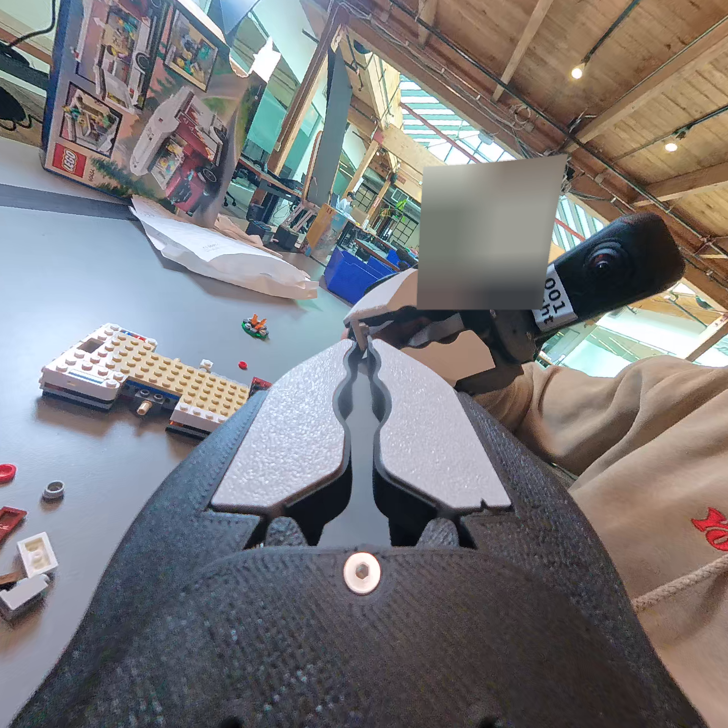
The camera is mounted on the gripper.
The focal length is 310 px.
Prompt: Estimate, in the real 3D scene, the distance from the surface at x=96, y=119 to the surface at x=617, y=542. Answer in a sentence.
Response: The real-world distance between the surface at x=96, y=119 and the surface at x=617, y=542 is approximately 722 mm.

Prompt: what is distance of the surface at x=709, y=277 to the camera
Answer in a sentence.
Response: Looking through the camera, the surface at x=709, y=277 is about 4355 mm away.

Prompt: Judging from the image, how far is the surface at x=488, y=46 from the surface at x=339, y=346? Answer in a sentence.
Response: The distance from the surface at x=488, y=46 to the surface at x=339, y=346 is 5627 mm.

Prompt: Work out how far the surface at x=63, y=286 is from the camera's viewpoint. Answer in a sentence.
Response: The range from the camera to the surface at x=63, y=286 is 251 mm.

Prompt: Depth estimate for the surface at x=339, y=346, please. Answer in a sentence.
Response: The camera is separated from the surface at x=339, y=346 by 119 mm.

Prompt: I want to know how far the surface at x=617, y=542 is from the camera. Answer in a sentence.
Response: Relative to the camera, the surface at x=617, y=542 sits at a depth of 220 mm.

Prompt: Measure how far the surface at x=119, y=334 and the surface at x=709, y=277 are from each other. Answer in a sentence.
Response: As the crow flies, the surface at x=119, y=334 to the surface at x=709, y=277 is 6685 mm.

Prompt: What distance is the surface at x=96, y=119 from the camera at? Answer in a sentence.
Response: From where the picture was taken, the surface at x=96, y=119 is about 402 mm away.

